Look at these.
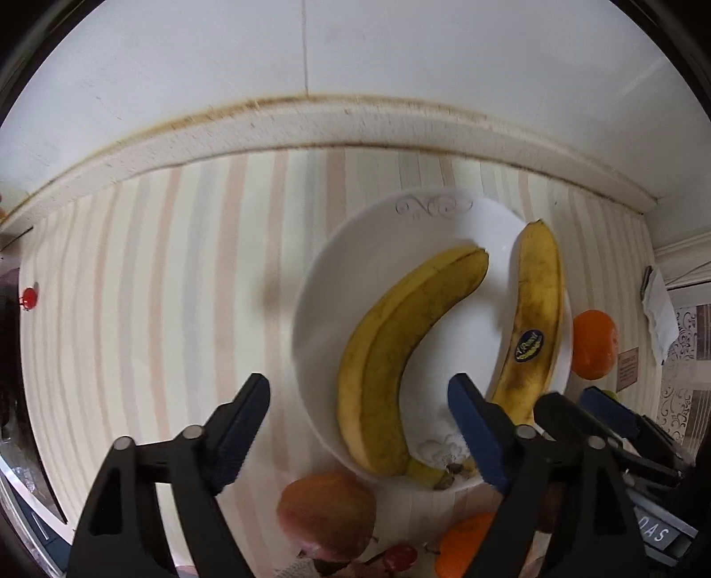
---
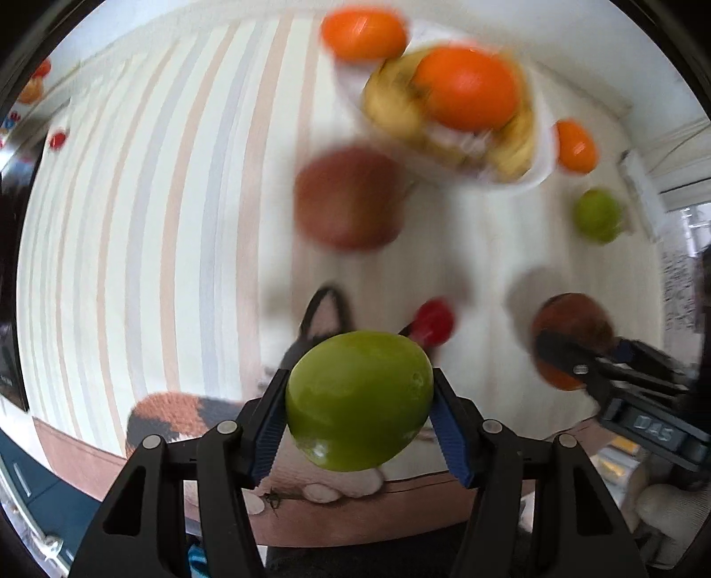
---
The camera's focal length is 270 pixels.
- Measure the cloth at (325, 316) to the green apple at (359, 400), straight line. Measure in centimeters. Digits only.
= 9.2
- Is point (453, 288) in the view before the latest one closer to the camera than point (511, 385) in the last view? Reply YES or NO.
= YES
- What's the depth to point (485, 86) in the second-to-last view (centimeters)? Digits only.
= 13.6
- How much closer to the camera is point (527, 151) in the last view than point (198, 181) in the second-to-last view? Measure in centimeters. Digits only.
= 3.3
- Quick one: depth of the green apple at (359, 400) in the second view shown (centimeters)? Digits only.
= 8.6
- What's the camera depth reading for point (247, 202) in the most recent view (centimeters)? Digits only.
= 16.7
